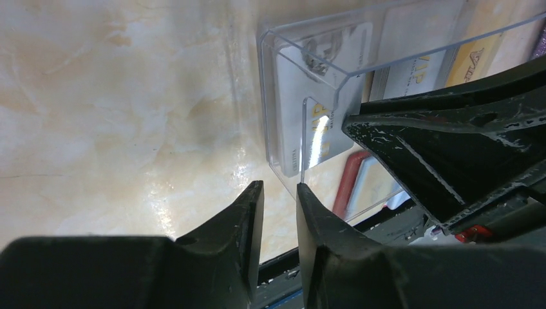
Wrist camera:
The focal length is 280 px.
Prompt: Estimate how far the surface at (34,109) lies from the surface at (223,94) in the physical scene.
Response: around 0.078 m

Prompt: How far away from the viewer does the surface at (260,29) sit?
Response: around 0.134 m

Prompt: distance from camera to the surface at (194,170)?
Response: around 0.164 m

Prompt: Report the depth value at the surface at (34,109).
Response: around 0.107 m

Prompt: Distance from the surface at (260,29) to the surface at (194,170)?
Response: around 0.086 m

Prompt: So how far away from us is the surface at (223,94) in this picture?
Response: around 0.145 m

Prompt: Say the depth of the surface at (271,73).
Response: around 0.147 m

